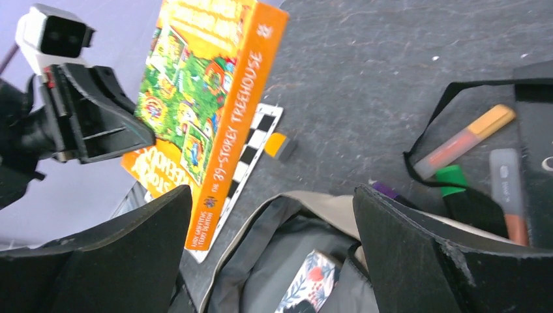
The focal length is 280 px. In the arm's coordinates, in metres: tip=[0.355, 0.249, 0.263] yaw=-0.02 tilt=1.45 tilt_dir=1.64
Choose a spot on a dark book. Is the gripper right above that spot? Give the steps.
Dark book: pixel (533, 96)
Spot straight below the gripper: (398, 262)
Gap right in the picture ≈ 0.177 m
Gap up in the picture ≈ 0.148 m
Picture right, in the arm's axes = (cos(yaw), sin(yaw)) = (cos(-0.02), sin(-0.02)) = (1.000, -0.020)
Picture up, in the arm's axes = (-sin(yaw), cos(yaw)) = (0.020, 1.000)
Move = gap right × picture right + gap up × picture up = 0.177 × (1.000, -0.020) + 0.148 × (0.020, 1.000) = (0.180, 0.144) m
Target = tip + move = (0.355, 0.249) + (0.180, 0.144) = (0.535, 0.393) m
Length of the move = √(0.180² + 0.144²) = 0.231 m
Lined up (within 0.02 m)? 0.231 ≥ 0.02, so no
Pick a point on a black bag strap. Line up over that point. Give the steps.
Black bag strap: pixel (456, 87)
Spot straight below the gripper: (398, 262)
Gap right in the picture ≈ 0.117 m
Gap up in the picture ≈ 0.189 m
Picture right, in the arm's axes = (cos(yaw), sin(yaw)) = (cos(-0.02), sin(-0.02)) = (1.000, -0.020)
Picture up, in the arm's axes = (-sin(yaw), cos(yaw)) = (0.020, 1.000)
Move = gap right × picture right + gap up × picture up = 0.117 × (1.000, -0.020) + 0.189 × (0.020, 1.000) = (0.121, 0.187) m
Target = tip + move = (0.355, 0.249) + (0.121, 0.187) = (0.476, 0.436) m
Length of the move = √(0.121² + 0.187²) = 0.223 m
Lined up before moving (within 0.02 m)? 0.223 ≥ 0.02, so no
